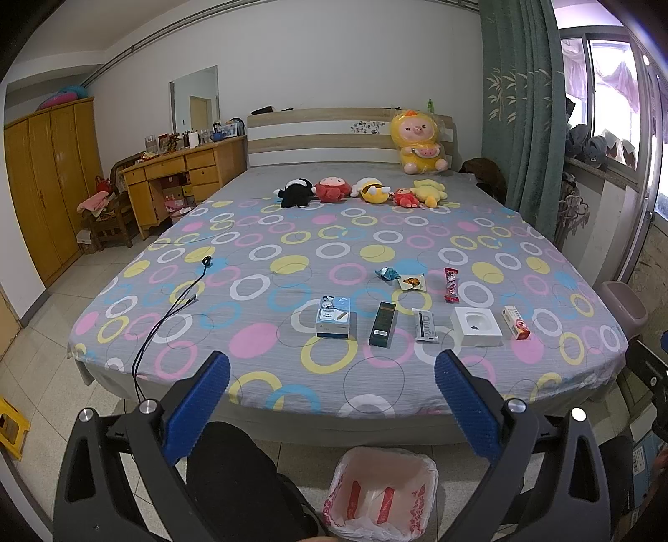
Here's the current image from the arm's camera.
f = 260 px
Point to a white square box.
column 476, row 327

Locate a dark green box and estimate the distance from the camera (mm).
column 383, row 323, 505 millimetres

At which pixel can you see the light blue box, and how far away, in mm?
column 333, row 317, 488 millimetres

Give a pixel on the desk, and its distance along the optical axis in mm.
column 184, row 167, 1663 millimetres

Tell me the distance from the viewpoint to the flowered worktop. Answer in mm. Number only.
not visible

